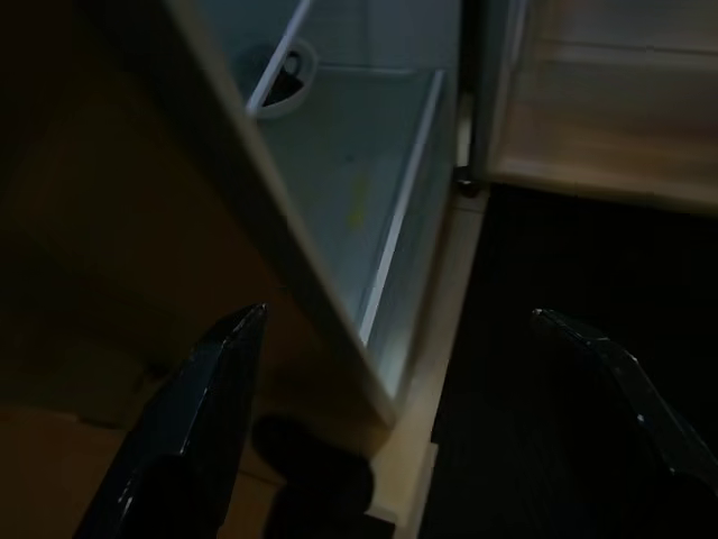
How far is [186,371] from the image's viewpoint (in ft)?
0.253

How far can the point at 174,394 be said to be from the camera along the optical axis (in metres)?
0.073

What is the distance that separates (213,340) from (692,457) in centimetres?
7.7

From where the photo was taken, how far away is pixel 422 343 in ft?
1.630

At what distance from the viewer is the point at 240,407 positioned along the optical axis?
0.088 m

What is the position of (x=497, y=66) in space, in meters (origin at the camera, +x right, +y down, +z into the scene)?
(0.119, -0.178, 0.406)

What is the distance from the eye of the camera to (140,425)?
69mm

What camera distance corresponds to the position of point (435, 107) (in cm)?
40.8

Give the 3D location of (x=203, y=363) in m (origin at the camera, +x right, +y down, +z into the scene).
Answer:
(-0.027, 0.016, 0.079)

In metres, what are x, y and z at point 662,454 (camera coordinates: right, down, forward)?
(0.042, 0.026, 0.065)

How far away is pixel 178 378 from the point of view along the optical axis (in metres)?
0.076

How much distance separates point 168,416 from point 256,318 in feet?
0.111

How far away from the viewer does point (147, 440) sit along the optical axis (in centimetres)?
6.7

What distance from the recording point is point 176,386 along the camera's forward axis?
2.93 inches
